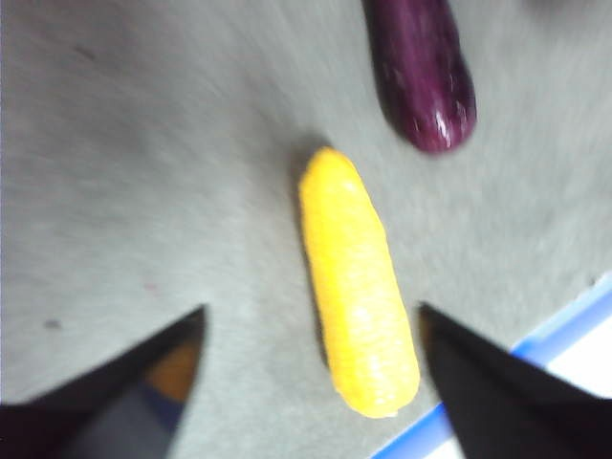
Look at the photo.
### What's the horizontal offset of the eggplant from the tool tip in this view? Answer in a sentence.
Seen from the wrist camera, the eggplant is offset from the fingertips by 54mm to the right.

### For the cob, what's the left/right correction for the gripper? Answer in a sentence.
The side offset from the fingertips to the cob works out to 20mm to the right.

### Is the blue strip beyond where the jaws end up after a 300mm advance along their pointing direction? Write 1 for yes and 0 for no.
0

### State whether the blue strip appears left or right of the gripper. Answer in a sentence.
Relative to the end effector, the blue strip falls on the right.

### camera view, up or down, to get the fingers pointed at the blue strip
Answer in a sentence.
To point right at the blue strip, the image-frame shift for the gripper is down.

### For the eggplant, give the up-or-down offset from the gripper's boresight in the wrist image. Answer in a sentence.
Aligning the fingers with the eggplant, as seen in the wrist camera, takes a vertical move of 69mm up.

